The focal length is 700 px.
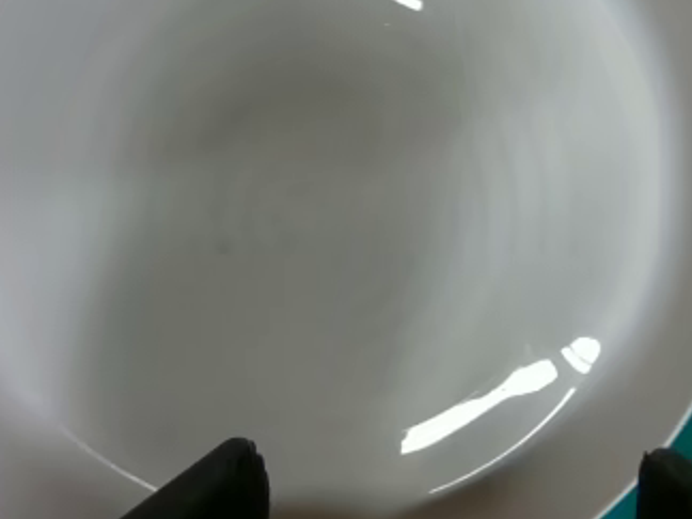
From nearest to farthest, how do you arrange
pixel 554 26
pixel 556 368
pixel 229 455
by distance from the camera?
pixel 229 455 < pixel 554 26 < pixel 556 368

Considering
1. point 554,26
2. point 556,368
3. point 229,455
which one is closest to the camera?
point 229,455

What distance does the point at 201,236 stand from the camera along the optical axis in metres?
0.166

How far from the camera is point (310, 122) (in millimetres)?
159

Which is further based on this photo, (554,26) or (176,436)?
(176,436)

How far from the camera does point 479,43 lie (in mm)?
152

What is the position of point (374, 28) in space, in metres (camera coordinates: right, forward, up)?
(0.007, 0.152, 0.051)

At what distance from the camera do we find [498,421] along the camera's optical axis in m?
0.176

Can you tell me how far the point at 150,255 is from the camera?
0.168 m

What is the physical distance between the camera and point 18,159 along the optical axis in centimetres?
15.6

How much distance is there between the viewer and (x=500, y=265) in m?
0.165

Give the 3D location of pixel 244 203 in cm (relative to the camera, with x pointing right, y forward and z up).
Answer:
(-2.3, 16.4, 1.3)

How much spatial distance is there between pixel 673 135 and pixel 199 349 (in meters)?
0.122

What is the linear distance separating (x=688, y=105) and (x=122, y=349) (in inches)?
5.62

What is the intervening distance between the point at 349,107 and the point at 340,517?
10.3cm

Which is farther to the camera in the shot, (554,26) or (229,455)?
(554,26)

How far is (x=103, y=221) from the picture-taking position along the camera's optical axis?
16.4 cm

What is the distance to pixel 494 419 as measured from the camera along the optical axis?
176mm

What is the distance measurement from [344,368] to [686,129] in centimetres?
9.9

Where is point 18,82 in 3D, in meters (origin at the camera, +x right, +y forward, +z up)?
(-0.066, 0.152, 0.037)

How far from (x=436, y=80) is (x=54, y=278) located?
0.096 metres

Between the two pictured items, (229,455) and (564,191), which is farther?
(564,191)
